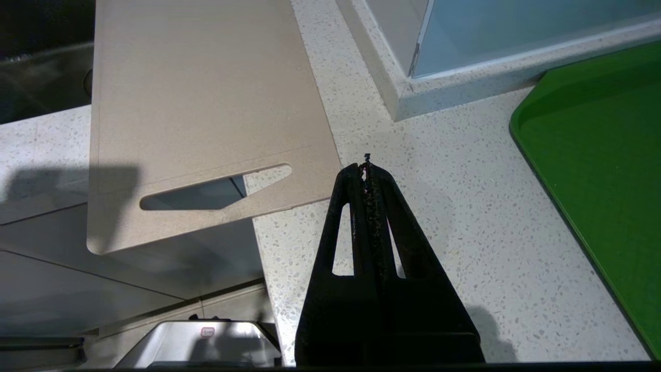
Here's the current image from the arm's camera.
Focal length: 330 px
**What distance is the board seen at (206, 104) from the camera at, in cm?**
36.0 centimetres

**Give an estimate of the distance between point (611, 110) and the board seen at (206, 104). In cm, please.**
44.7 centimetres

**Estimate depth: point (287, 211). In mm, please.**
313 millimetres

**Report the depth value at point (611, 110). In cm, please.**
36.5 centimetres

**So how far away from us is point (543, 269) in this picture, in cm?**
28.9 centimetres

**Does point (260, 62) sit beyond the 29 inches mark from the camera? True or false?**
false

